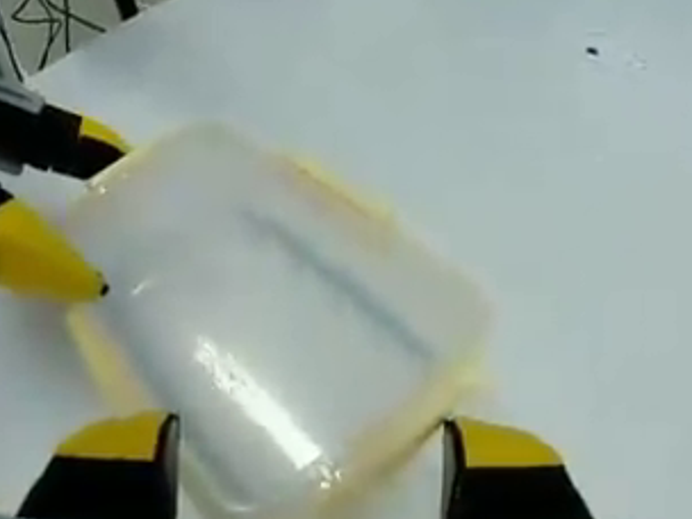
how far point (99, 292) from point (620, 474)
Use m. 0.219 m
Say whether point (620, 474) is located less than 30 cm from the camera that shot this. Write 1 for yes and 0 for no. 1
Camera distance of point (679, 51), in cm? 34.6 cm
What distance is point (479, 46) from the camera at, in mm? 366 mm
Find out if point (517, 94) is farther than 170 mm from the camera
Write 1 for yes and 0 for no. 1
